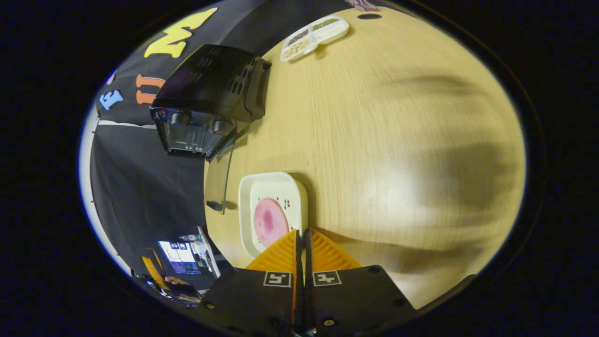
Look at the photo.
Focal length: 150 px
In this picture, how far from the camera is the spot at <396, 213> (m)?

0.092 m.

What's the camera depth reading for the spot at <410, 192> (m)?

0.086 m.

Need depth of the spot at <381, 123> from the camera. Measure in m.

0.104 m.

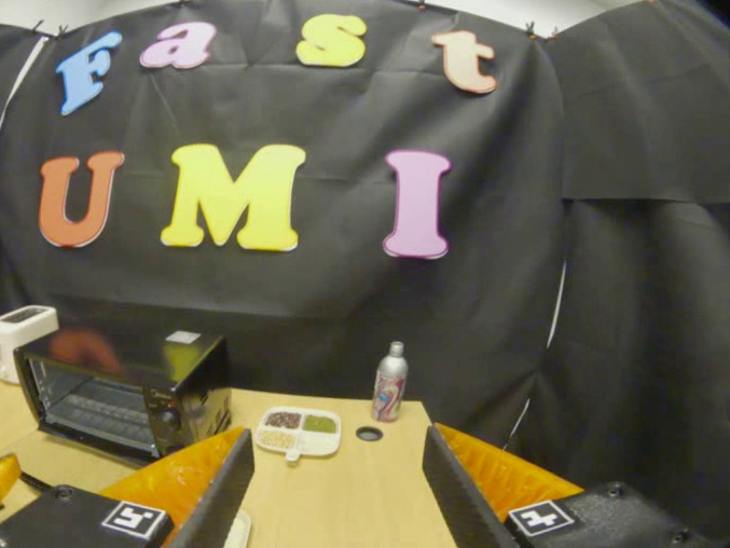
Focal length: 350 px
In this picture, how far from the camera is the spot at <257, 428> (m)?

0.582 m.

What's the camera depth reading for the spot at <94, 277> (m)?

0.701 m.

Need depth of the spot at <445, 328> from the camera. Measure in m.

0.848 m.

